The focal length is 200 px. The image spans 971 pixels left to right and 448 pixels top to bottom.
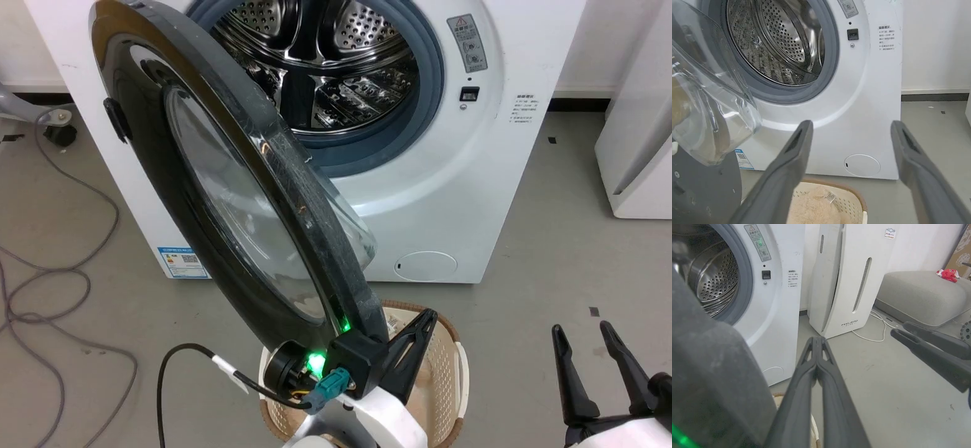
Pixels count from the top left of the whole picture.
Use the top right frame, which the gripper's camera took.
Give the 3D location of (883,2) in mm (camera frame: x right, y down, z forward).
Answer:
(108, -193, 334)

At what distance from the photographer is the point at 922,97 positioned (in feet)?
3.049

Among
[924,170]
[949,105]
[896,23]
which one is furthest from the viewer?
[949,105]

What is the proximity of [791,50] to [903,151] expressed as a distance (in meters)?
0.852

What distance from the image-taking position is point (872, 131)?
50.8 cm

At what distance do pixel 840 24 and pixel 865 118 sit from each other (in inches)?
8.99

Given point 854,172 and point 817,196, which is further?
point 854,172

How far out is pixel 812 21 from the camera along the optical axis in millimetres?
774

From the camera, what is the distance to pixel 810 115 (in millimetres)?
556

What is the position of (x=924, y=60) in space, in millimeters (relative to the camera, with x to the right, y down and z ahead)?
(458, -232, 832)

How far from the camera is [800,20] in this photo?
79.2cm

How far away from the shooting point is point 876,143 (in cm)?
53.1

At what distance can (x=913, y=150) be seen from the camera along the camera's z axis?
8.2cm

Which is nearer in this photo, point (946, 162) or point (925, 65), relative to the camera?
point (946, 162)

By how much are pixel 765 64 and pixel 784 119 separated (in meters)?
0.320

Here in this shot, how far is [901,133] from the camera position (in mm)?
94

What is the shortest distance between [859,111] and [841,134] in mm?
97
